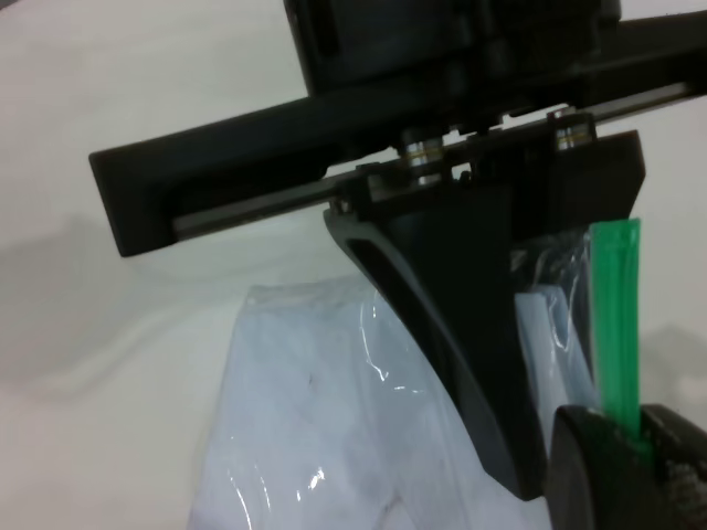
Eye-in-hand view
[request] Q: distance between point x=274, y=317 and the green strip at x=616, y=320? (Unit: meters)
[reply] 0.260 m.
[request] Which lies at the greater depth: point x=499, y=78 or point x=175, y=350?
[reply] Point x=175, y=350.
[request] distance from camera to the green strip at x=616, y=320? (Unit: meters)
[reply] 0.114 m.
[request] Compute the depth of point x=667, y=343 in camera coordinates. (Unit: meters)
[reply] 0.288 m.
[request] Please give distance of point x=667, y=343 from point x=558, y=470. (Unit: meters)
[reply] 0.201 m.
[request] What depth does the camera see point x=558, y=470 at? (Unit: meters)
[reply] 0.115 m.
